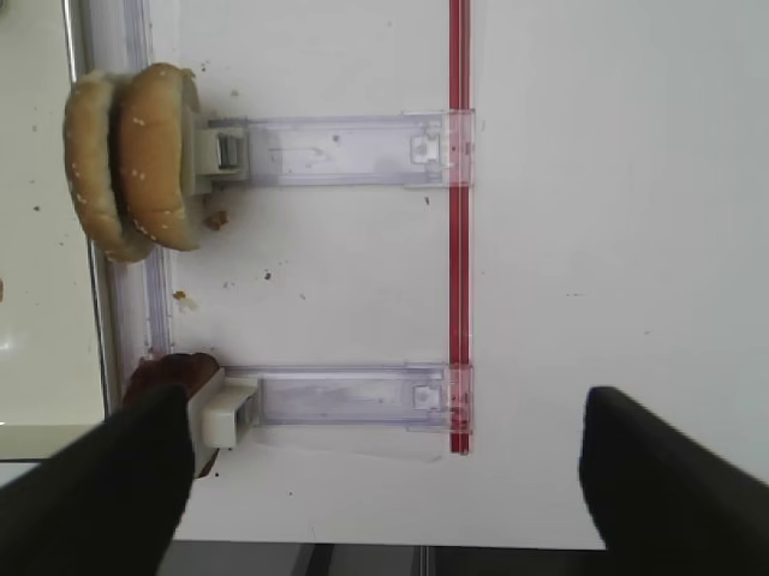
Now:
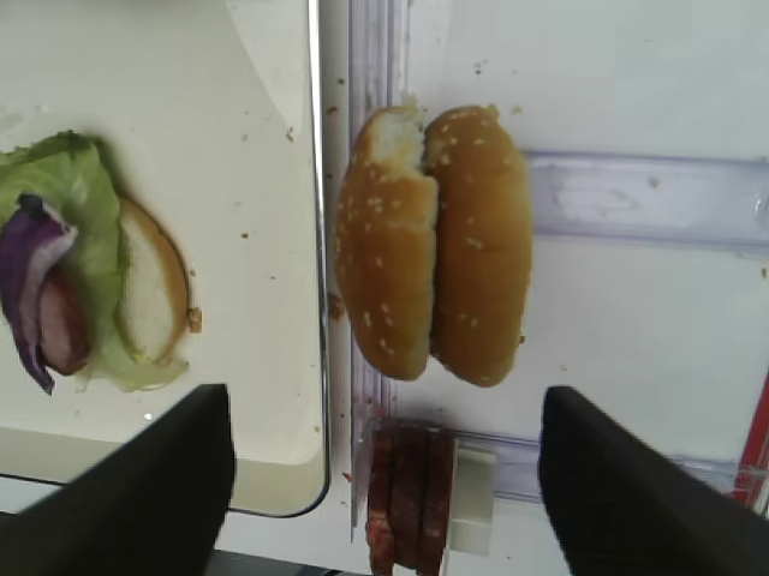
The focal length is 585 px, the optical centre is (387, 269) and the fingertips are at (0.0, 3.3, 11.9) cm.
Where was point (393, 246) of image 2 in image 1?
[75, 120]
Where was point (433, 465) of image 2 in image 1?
[185, 367]
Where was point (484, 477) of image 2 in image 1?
[242, 391]
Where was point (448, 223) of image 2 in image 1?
[123, 113]
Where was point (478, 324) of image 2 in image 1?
[145, 177]
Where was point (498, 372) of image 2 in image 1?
[174, 222]
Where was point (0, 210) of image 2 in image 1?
out of view
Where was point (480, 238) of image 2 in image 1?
[141, 118]
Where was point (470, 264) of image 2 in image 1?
[136, 136]
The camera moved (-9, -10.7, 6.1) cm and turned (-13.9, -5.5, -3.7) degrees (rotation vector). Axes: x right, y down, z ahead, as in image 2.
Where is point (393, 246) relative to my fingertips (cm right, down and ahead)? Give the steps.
Match in image 1: (75, 120)
Lens distortion: small
Corrected for the turn = (75, 120) rotated by (13.9, 5.5, 3.7) degrees = (132, -53)
Disparity in y = -53 - 246 = -299 px
Pixels from centre = -53 - 269 = -322 px
Depth = (focal length * move down - pixels from centre * move ahead) / disparity = (585 * (-10.7) - (-322) * 6.1) / (-299) = (-6259.5 - (-1964.2)) / (-299) = -4295.3 / (-299) = 14.4 cm
Right of the camera = (x - centre x) * depth / focal length = (393 - 387) * 14.4 / 585 = 0.1 cm
Down from the camera = (y - centre y) * depth / focal length = (246 - 269) * 14.4 / 585 = -0.6 cm
From the fingertips = (right, down, depth) - fingertips = (0.1, -0.6, 14.4) - (0.0, 3.3, 11.9) = (0.1, -3.9, 2.5) cm
If I closed now, would that point be between the fingertips? no
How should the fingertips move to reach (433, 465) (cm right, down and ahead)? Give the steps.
Match in image 1: (185, 367)
Lens distortion: small
Corrected for the turn = (185, 367) rotated by (13.9, 5.5, 3.7) degrees = (246, 212)
Disparity in y = 212 - 465 = -253 px
Pixels from centre = 212 - 269 = -57 px
Depth = (focal length * move down - pixels from centre * move ahead) / disparity = (585 * (-10.7) - (-57) * 6.1) / (-253) = (-6259.5 - (-347.7)) / (-253) = -5911.8 / (-253) = 23.4 cm
Right of the camera = (x - centre x) * depth / focal length = (433 - 387) * 23.4 / 585 = 1.8 cm
Down from the camera = (y - centre y) * depth / focal length = (465 - 269) * 23.4 / 585 = 7.8 cm
From the fingertips = (right, down, depth) - fingertips = (1.8, 7.8, 23.4) - (0.0, 3.3, 11.9) = (1.8, 4.5, 11.5) cm
If I closed now, would that point be between the fingertips? no
